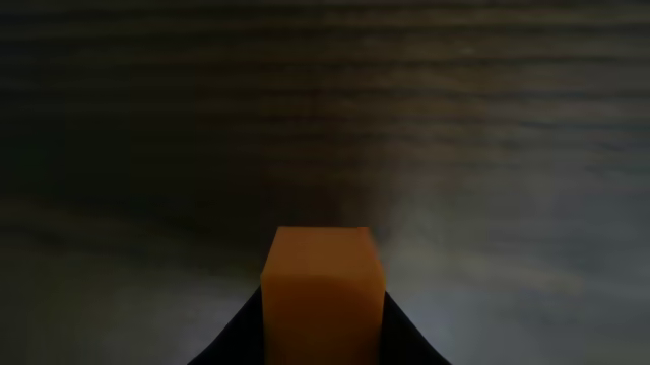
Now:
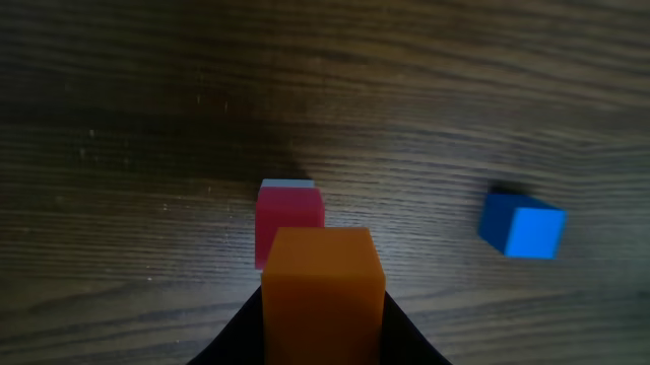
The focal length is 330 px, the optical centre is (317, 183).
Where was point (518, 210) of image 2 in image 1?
out of view
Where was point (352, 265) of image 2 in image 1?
on the gripper
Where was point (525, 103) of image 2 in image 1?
out of view
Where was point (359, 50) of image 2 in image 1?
hidden
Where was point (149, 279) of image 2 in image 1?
out of view
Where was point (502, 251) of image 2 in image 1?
out of view
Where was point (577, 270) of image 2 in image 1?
out of view
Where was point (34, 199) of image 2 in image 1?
out of view
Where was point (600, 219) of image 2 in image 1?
out of view
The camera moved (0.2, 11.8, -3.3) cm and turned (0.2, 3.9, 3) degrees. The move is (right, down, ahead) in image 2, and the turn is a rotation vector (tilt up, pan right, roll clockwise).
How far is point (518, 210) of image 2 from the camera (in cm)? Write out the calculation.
Match in image 1: out of view, so can't triangulate
Depth by eye ≈ 15.7 cm
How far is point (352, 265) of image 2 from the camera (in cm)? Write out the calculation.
Match in image 1: it moves with the camera, so can't triangulate
Depth by eye ≈ 7.6 cm
